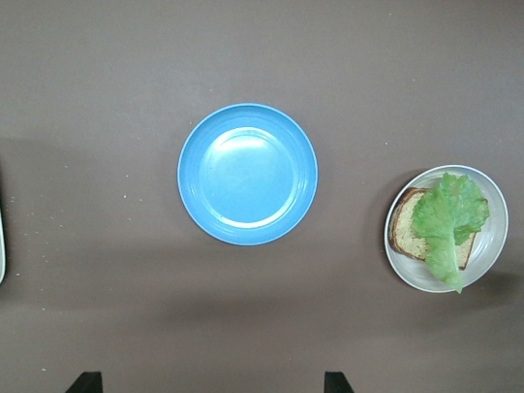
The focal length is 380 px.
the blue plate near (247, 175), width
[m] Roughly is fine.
Looks like 0.20 meters.
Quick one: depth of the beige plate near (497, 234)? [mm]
I'd say 591 millimeters.
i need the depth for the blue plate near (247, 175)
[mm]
Estimated at 549 millimeters.
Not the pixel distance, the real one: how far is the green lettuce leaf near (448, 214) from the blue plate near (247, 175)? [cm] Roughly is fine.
About 30 centimeters, straight-line.
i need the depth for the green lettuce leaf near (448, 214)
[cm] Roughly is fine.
Depth: 54 centimeters.
